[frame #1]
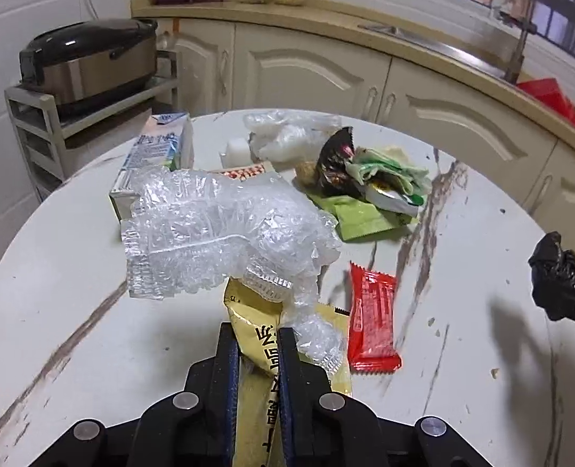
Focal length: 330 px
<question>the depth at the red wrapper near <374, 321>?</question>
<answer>220 mm</answer>
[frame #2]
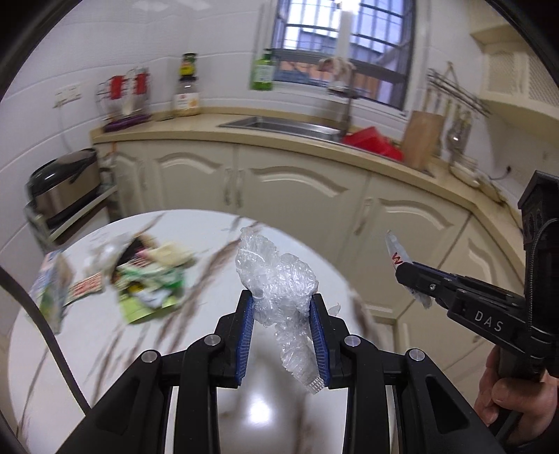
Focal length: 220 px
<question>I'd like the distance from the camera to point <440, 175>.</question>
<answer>772 mm</answer>
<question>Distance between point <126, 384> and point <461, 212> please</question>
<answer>971 mm</answer>
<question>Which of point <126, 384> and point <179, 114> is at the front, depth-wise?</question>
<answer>Point <126, 384></answer>
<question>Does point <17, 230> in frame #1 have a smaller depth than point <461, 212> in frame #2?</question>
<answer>No</answer>
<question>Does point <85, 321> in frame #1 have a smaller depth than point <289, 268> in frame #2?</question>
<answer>No</answer>
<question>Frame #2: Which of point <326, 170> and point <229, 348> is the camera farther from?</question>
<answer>Point <326, 170></answer>
